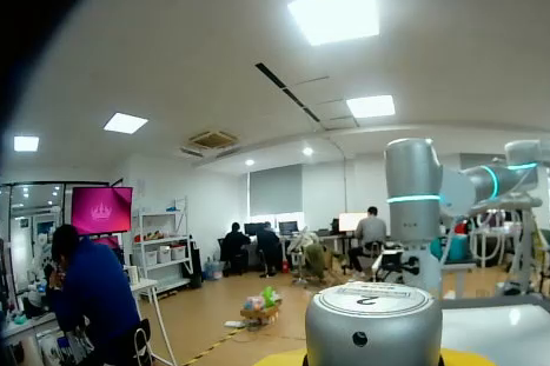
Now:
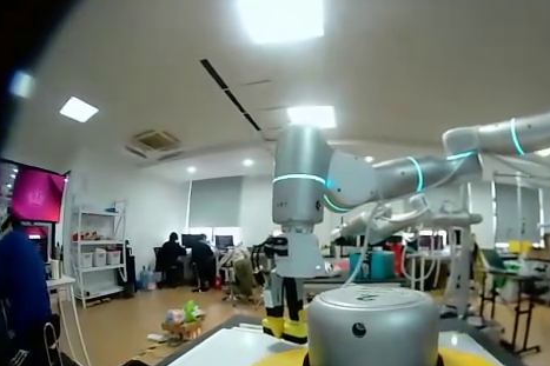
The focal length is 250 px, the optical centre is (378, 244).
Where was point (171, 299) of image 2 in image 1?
[238, 285]
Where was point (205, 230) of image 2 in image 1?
[268, 217]
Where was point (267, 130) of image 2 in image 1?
[327, 120]
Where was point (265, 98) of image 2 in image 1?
[324, 92]
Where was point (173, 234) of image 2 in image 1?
[235, 224]
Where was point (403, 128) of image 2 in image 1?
[459, 112]
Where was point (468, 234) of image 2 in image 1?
[529, 216]
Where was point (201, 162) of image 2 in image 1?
[260, 155]
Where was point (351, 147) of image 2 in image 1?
[412, 131]
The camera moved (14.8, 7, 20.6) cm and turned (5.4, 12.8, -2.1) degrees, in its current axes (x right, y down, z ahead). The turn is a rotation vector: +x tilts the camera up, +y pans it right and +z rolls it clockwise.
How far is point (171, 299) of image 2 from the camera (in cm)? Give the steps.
Same point in image 1: (238, 285)
Lens distortion: too large to triangulate
Depth by eye ~ 299.8 cm
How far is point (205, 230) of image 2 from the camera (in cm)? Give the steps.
Same point in image 1: (268, 217)
Lens distortion: too large to triangulate
Depth by eye ~ 444.8 cm
